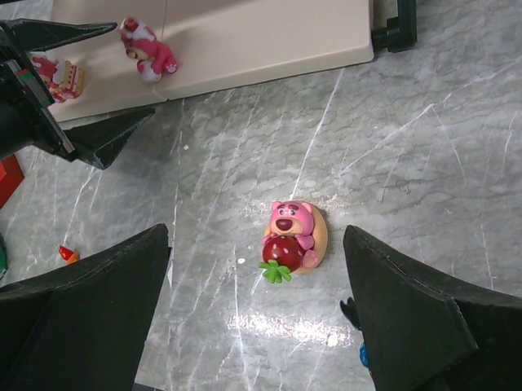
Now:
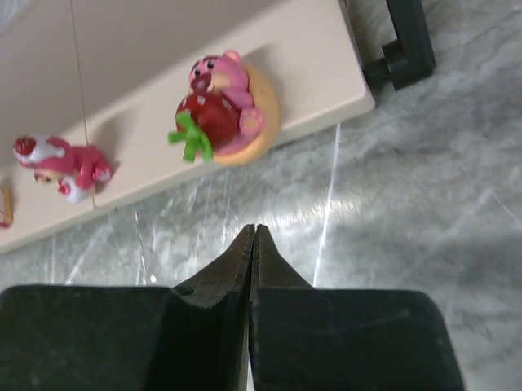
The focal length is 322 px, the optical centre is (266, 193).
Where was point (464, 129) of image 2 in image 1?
[425, 66]
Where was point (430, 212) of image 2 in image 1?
[392, 115]
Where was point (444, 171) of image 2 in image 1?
[407, 90]
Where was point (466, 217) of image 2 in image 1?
[413, 120]
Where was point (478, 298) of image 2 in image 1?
[408, 169]
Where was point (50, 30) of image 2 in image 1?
out of view
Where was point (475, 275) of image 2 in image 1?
[410, 156]
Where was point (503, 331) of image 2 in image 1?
[417, 189]
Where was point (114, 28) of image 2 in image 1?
out of view
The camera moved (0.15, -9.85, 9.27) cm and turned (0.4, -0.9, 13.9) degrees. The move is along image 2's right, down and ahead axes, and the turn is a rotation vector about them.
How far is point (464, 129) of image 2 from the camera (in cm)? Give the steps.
In image 1: (425, 66)
Lens distortion: small
Corrected for the turn = (425, 66) rotated by (-0.4, 0.9, -13.9) degrees = (396, 33)
Shift in y = 33 - 129 = -96 px
Pixels from centre = 33 - 193 = -160 px
Depth = (focal length * move down - pixels from centre * move ahead) / shift = (322 * (-9.85) - (-160) * 9.27) / (-96) = (-3171.7 - (-1483.2)) / (-96) = -1688.5 / (-96) = 17.6 cm
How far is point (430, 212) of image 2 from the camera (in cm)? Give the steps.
In image 1: (392, 115)
Lens distortion: small
Corrected for the turn = (392, 115) rotated by (-0.4, 0.9, -13.9) degrees = (375, 88)
Shift in y = 88 - 212 = -124 px
Pixels from centre = 88 - 193 = -105 px
Depth = (focal length * move down - pixels from centre * move ahead) / shift = (322 * (-9.85) - (-105) * 9.27) / (-124) = (-3171.7 - (-973.35)) / (-124) = -2198.35 / (-124) = 17.7 cm
